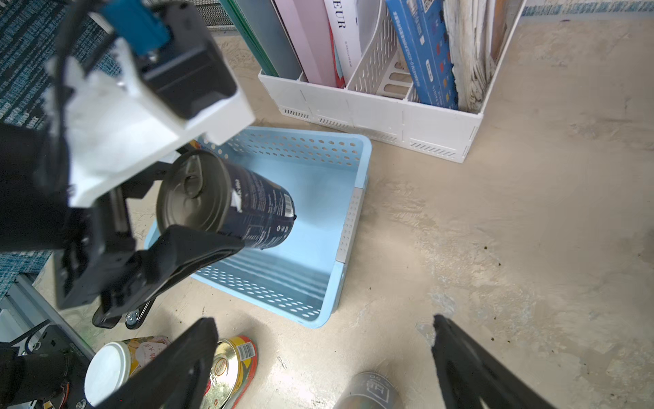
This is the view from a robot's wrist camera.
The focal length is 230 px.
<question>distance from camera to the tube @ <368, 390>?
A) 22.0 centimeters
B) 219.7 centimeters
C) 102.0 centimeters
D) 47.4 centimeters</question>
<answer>A</answer>
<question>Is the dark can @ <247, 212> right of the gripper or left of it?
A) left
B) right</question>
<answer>A</answer>
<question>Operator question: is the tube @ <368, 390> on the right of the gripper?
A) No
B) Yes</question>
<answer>B</answer>
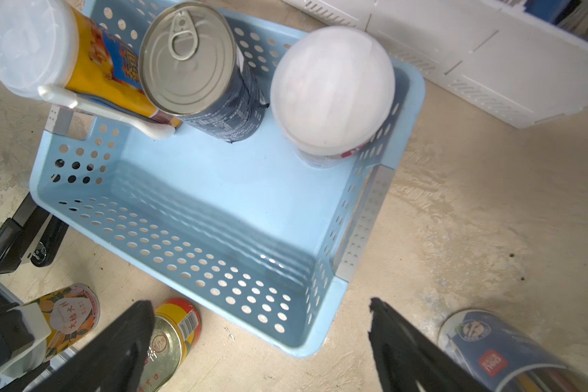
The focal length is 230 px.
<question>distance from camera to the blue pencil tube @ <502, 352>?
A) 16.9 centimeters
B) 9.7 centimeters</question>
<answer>A</answer>
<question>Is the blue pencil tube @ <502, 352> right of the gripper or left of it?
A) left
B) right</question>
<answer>B</answer>
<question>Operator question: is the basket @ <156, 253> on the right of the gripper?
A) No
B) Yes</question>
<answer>A</answer>
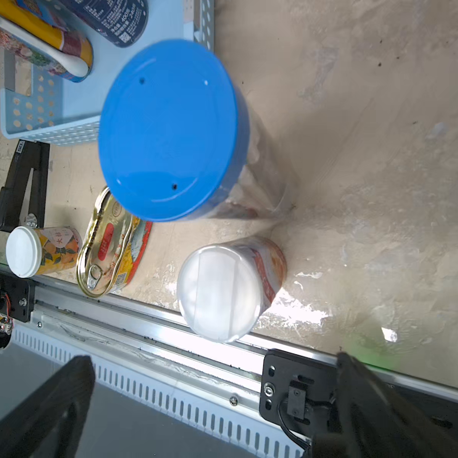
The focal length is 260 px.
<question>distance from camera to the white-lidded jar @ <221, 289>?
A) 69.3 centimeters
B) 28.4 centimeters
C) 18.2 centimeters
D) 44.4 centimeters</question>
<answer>C</answer>
